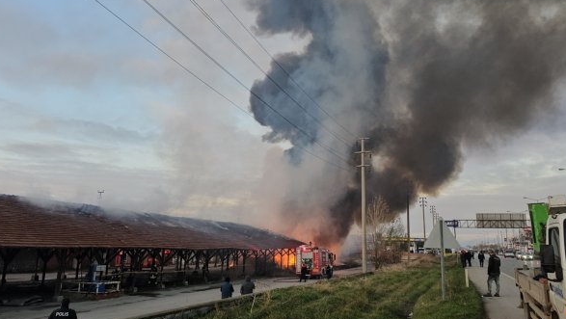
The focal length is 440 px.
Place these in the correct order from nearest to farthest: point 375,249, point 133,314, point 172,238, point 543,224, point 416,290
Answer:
1. point 543,224
2. point 133,314
3. point 416,290
4. point 172,238
5. point 375,249

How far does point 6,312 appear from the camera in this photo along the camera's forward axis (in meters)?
18.7

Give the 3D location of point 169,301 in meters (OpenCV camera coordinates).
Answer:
(-5.60, 7.00, 22.05)

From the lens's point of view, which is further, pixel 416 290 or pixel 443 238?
pixel 416 290

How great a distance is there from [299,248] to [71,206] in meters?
18.1

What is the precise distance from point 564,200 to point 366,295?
9.26 meters

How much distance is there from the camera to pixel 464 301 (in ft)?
45.9

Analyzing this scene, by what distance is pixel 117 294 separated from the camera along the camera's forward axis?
2443 cm

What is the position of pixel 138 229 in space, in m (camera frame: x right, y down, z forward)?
(-9.37, 4.57, 28.96)

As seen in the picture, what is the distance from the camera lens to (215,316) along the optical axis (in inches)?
465

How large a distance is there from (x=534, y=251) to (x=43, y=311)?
18.8 metres

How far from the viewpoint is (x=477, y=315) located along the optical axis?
38.6 ft

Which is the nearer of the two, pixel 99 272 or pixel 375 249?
pixel 99 272

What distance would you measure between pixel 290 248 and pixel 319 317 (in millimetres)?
31925

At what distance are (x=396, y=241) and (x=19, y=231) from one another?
44766mm

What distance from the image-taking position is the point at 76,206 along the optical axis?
29730 mm

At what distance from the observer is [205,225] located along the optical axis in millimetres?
44494

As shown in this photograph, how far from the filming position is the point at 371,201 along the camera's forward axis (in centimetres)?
6058

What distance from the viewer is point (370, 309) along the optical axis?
546 inches

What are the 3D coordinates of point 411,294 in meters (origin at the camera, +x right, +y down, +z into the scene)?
(5.62, 5.90, 19.08)

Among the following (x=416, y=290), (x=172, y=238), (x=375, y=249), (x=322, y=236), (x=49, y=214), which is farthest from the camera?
(x=322, y=236)

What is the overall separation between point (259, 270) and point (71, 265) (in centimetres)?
1913

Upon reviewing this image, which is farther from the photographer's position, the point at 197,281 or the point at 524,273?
the point at 197,281
